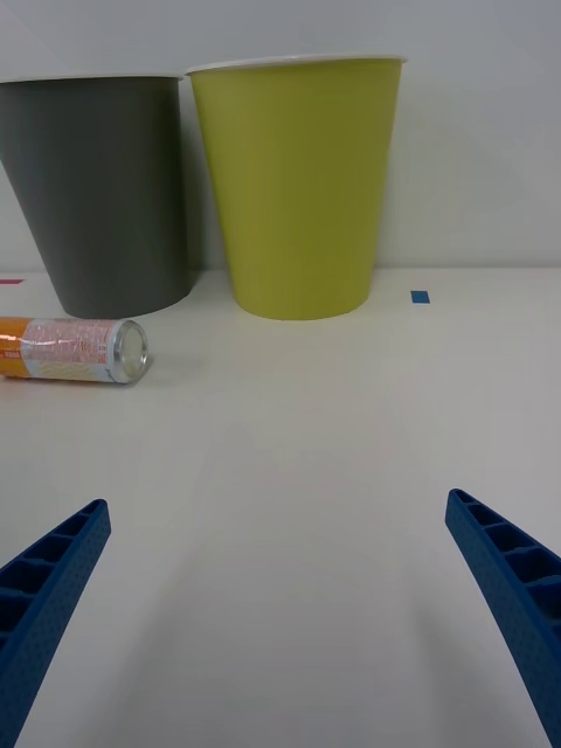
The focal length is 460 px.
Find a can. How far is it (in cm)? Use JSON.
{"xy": [117, 352], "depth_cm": 36.2}
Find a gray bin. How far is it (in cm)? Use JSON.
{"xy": [99, 185], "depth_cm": 43.1}
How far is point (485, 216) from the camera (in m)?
0.572
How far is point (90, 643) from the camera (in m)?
0.200
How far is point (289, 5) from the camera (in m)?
0.474
